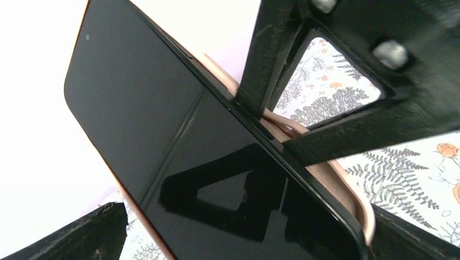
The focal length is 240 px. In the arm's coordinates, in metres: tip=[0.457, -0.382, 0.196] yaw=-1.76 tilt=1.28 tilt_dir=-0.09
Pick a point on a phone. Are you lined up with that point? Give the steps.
Phone: pixel (135, 108)
Spot straight below the gripper: (235, 214)
Offset right in the picture ≈ -0.027 m
Offset up in the picture ≈ 0.028 m
Picture right, in the arm's axes = (cos(yaw), sin(yaw)) = (cos(-1.76), sin(-1.76)) = (-0.188, -0.982)
Picture up, in the arm's axes = (-sin(yaw), cos(yaw)) = (0.982, -0.188)
Move = offset right × picture right + offset up × picture up = -0.027 × (-0.188, -0.982) + 0.028 × (0.982, -0.188) = (0.033, 0.021) m
New position = tip + move = (0.457, -0.382) + (0.033, 0.021) = (0.490, -0.361) m
Distance to move = √(0.033² + 0.021²) = 0.039 m
Lined up (within 0.02 m)? 0.039 ≥ 0.02, so no
